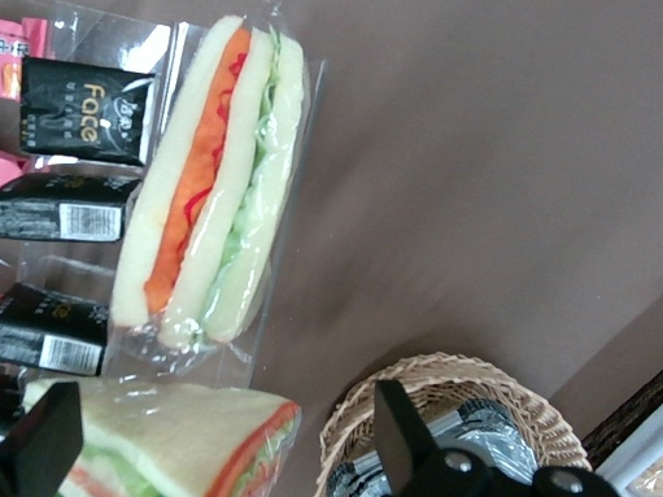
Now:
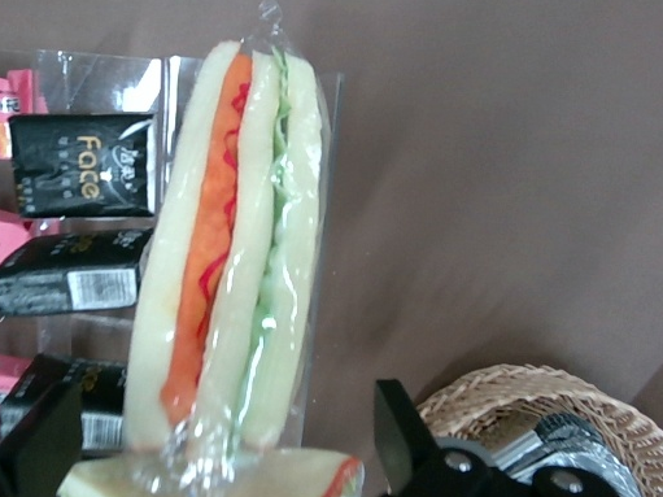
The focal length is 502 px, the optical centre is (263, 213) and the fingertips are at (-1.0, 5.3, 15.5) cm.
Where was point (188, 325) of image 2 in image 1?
[171, 239]
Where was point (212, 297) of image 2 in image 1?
[193, 222]
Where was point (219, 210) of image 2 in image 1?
[208, 153]
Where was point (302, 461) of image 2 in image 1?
[248, 397]
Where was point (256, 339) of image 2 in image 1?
[226, 257]
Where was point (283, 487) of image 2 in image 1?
[229, 412]
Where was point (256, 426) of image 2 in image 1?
[218, 323]
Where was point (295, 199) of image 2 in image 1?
[273, 152]
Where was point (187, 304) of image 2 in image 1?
[172, 223]
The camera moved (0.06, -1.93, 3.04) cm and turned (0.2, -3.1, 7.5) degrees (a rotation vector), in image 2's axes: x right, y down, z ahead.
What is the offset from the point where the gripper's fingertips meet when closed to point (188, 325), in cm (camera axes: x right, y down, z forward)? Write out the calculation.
Match in image 1: (171, 239)
Lens distortion: small
Corrected for the turn = (171, 239) rotated by (-0.2, 3.1, -7.5) degrees = (203, 250)
Parallax in y = 250 - 325 = -75 px
Pixels from centre = 250 - 213 = 37 px
Depth = (focal length * move down - pixels from centre * move ahead) / parallax = (502 * (-1.93) - 37 * 3.04) / (-75) = (-968.86 - 112.48) / (-75) = -1081.34 / (-75) = 14.4 cm
Right of the camera = (x - centre x) * depth / focal length = (188 - 263) * 14.4 / 502 = -2.2 cm
Down from the camera = (y - centre y) * depth / focal length = (325 - 213) * 14.4 / 502 = 3.2 cm
Offset = (right, down, depth) - fingertips = (-2.2, 3.2, 14.4) - (-1.0, 5.3, 15.5) = (-1.2, -2.1, -1.1) cm
Between the fingers? no
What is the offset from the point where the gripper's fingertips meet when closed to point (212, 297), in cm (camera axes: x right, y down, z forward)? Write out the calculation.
Match in image 1: (193, 222)
Lens distortion: small
Corrected for the turn = (193, 222) rotated by (-0.2, 3.1, -7.5) degrees = (222, 231)
Parallax in y = 231 - 297 = -66 px
Pixels from centre = 231 - 213 = 18 px
Depth = (focal length * move down - pixels from centre * move ahead) / parallax = (502 * (-1.93) - 18 * 3.04) / (-66) = (-968.86 - 54.72) / (-66) = -1023.58 / (-66) = 15.5 cm
Right of the camera = (x - centre x) * depth / focal length = (212 - 263) * 15.5 / 502 = -1.6 cm
Down from the camera = (y - centre y) * depth / focal length = (297 - 213) * 15.5 / 502 = 2.6 cm
Offset = (right, down, depth) - fingertips = (-1.6, 2.6, 15.5) - (-1.0, 5.3, 15.5) = (-0.6, -2.7, 0.0) cm
Between the fingers? no
